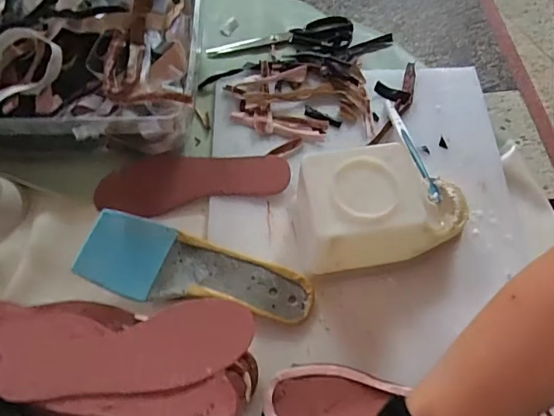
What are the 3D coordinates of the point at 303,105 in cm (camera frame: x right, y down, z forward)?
(3.6, -13.8, 63.8)

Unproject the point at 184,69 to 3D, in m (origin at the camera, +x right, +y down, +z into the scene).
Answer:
(-0.112, -0.168, 0.579)

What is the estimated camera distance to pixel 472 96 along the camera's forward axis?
2.159 feet

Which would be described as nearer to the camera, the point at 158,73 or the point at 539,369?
the point at 539,369

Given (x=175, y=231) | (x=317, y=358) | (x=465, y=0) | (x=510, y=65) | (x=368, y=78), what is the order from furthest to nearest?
(x=465, y=0)
(x=510, y=65)
(x=368, y=78)
(x=175, y=231)
(x=317, y=358)

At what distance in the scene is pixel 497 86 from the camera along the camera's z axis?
1.548 m

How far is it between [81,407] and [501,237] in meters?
0.482

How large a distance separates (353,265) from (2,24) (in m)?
0.518

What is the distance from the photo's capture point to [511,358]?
30.4 cm

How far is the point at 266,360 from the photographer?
0.495m

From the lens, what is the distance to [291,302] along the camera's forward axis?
1.713ft

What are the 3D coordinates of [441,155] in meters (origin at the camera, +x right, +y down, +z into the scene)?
(0.215, -0.069, 0.610)

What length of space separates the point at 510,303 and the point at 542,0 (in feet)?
6.183

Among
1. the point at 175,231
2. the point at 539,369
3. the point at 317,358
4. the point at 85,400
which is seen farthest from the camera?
the point at 175,231

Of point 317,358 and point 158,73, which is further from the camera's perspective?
point 158,73

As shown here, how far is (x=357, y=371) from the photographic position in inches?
18.58

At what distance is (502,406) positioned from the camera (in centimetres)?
30.9

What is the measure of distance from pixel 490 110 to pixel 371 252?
3.875ft

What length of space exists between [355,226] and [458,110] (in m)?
0.301

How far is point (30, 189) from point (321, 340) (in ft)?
1.244

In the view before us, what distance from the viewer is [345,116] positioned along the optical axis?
0.635 meters

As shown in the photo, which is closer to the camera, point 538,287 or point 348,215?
point 538,287

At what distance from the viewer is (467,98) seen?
657 mm
